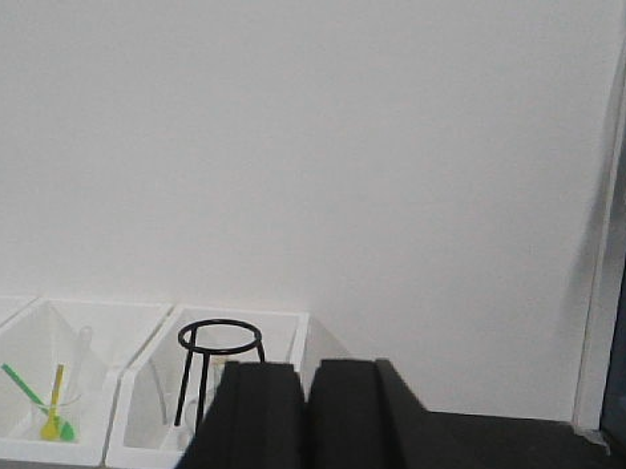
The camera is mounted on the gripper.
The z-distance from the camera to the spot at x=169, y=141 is 72.2 cm.
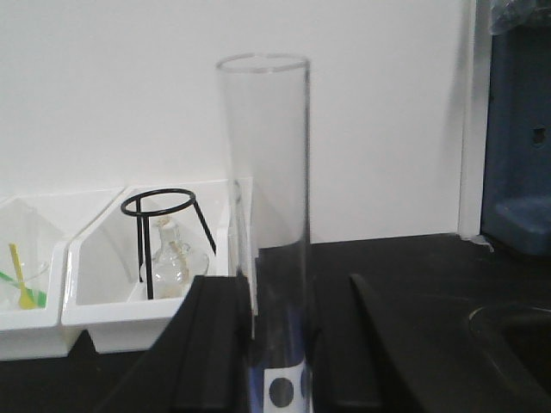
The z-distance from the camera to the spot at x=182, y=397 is 6.8 cm.
